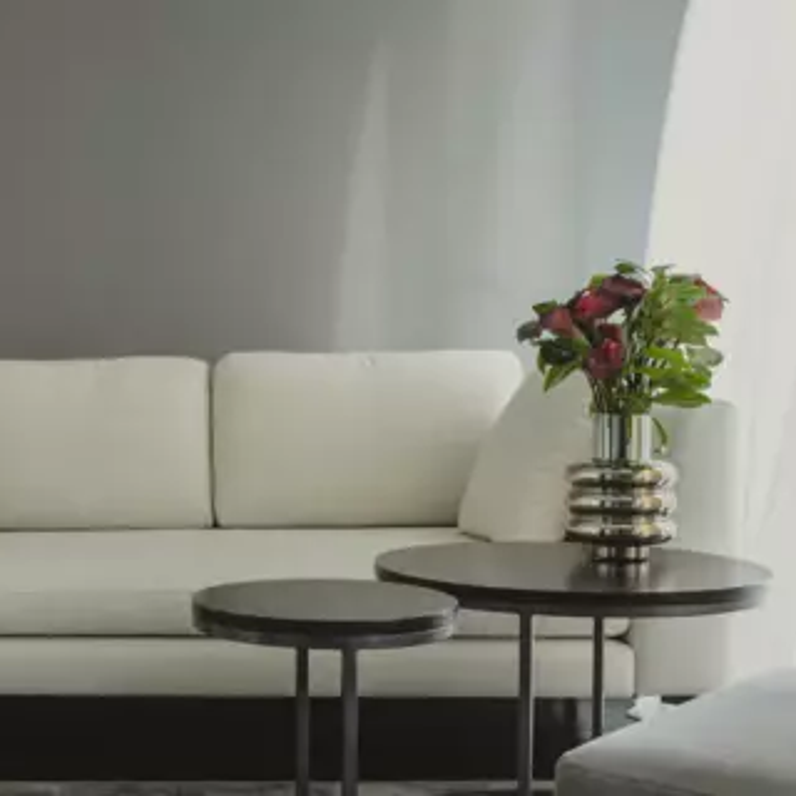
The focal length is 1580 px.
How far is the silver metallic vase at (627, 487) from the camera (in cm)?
252.9
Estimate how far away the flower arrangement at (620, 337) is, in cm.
252.5
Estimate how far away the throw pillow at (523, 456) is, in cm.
324.2
